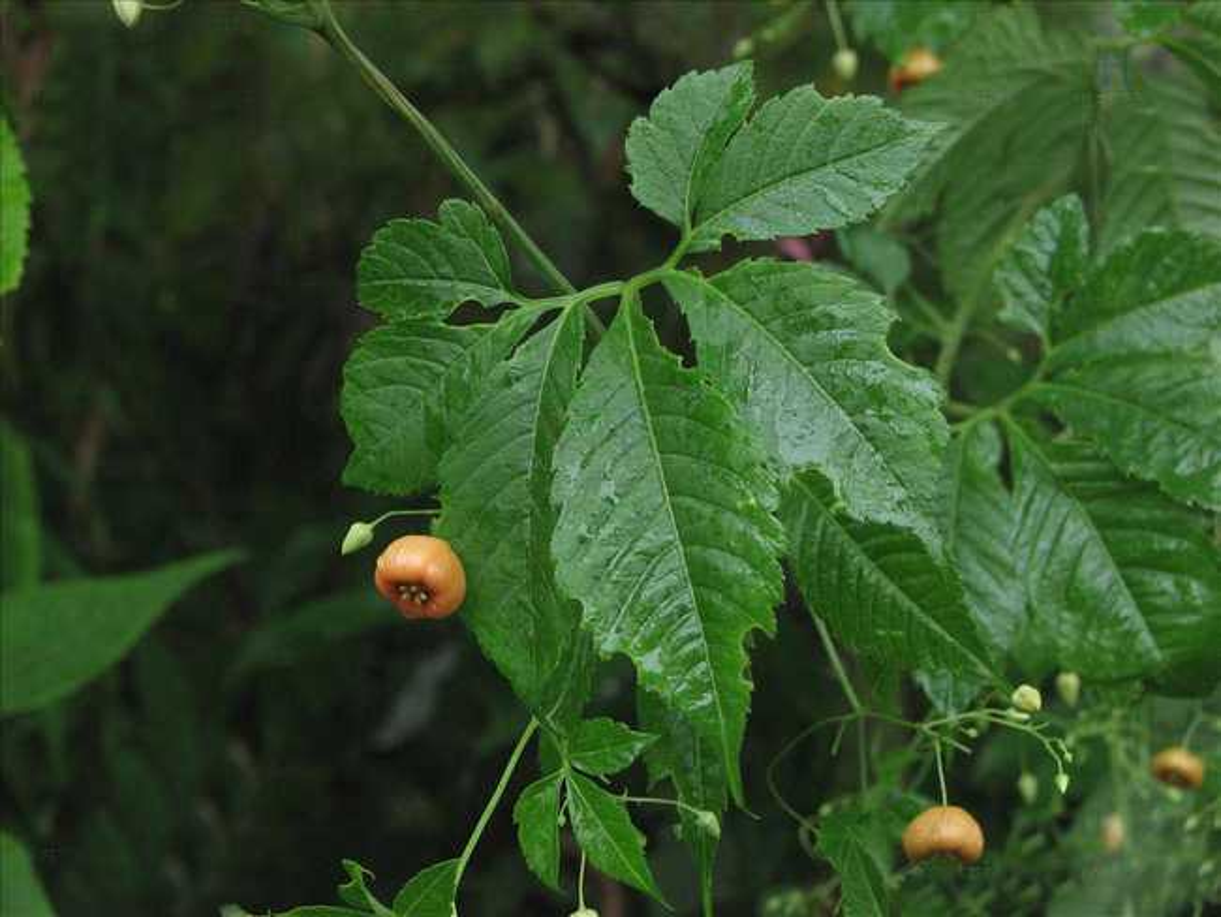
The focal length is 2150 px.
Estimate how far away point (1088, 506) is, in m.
0.447
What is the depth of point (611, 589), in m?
0.369
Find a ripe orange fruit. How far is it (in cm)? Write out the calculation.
Location: (421, 577)
Edge pixels: (382, 553), (461, 600)
Apparent size = sqrt((461 - 382)^2 + (600 - 553)^2) = 92 px
Real size ≈ 1.7 cm
Distance = focal length * real size / apparent size = 2150 * 1.7 / 92 = 39.7 cm
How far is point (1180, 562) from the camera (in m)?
0.435
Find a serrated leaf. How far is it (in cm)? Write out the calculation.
Location: (665, 530)
Edge pixels: (620, 309), (737, 797)
Apparent size = sqrt((737 - 620)^2 + (797 - 309)^2) = 502 px
Real size ≈ 8.7 cm
Distance = focal length * real size / apparent size = 2150 * 8.7 / 502 = 37.3 cm
